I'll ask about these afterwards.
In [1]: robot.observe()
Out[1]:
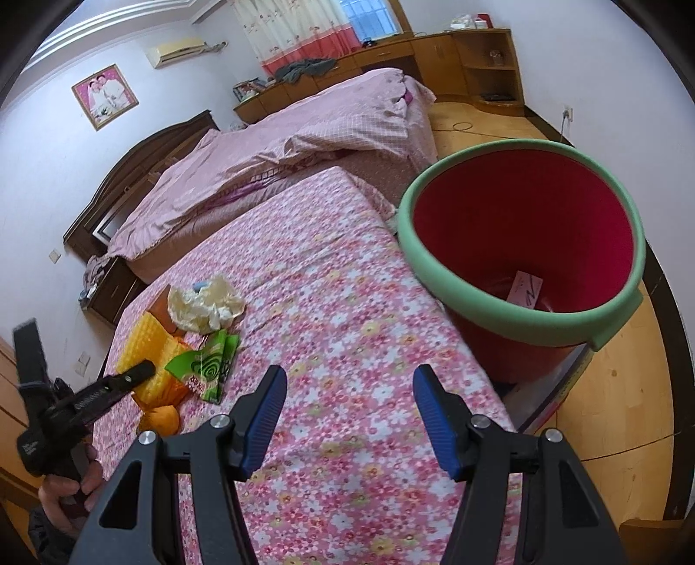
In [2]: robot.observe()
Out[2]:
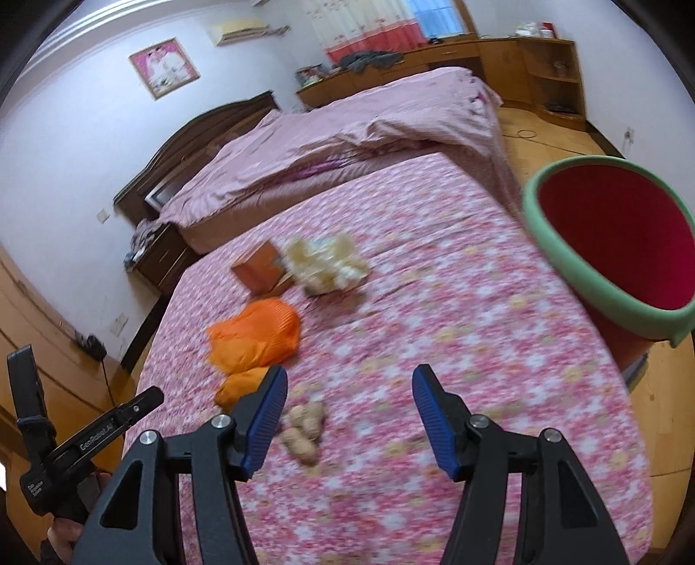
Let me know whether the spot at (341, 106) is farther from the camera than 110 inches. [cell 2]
nope
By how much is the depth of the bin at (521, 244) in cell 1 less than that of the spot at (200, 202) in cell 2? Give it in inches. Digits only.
41
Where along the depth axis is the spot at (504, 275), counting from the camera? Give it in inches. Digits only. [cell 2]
7
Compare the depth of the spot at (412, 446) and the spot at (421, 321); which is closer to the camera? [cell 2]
spot at (412, 446)
